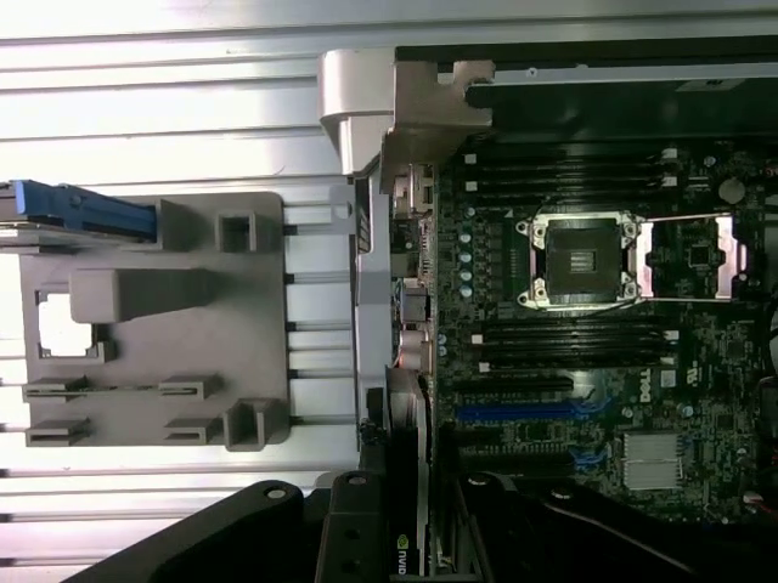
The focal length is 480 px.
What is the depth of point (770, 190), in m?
0.37
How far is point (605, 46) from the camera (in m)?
0.22
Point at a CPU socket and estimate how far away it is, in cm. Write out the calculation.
Location: (581, 252)
Endpoints: (530, 260), (636, 260)
Span in pixels = 636 - 530 = 106 px
Actual span ≈ 8.1 cm
Distance from the camera = focal length * actual span / span in pixels = 480 * 8.1 / 106 = 36.7 cm
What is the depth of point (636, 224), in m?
0.36
